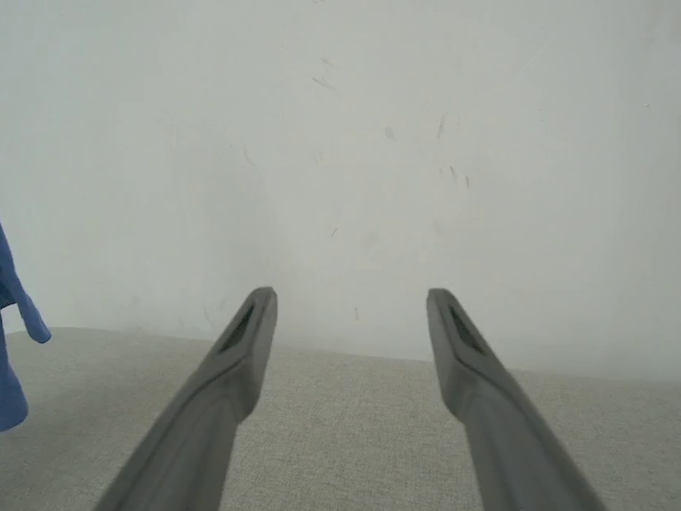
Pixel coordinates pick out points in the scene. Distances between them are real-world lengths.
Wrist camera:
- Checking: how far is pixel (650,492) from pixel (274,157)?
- 53.2 cm.
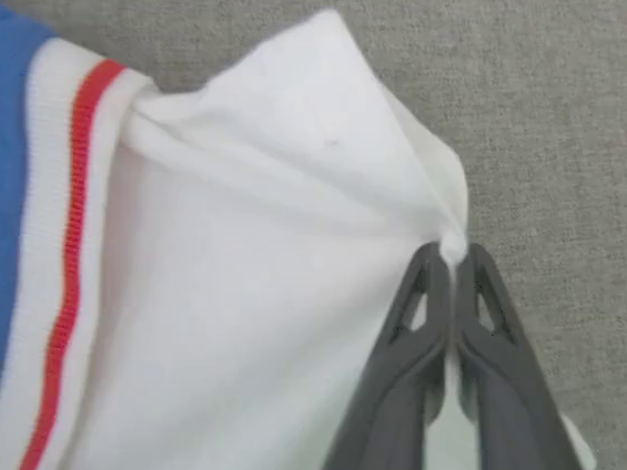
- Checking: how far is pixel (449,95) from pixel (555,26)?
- 4.9 cm.
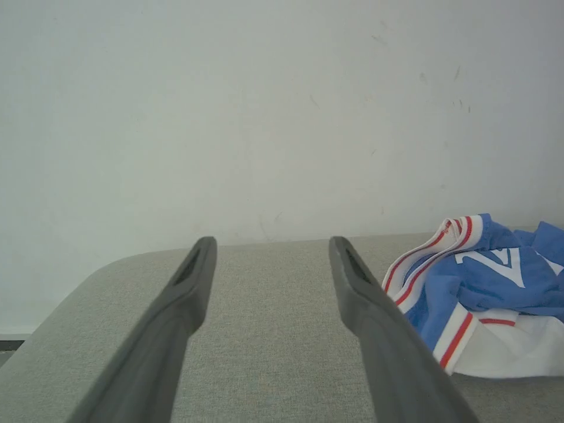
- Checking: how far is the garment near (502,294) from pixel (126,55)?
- 66.0 cm.
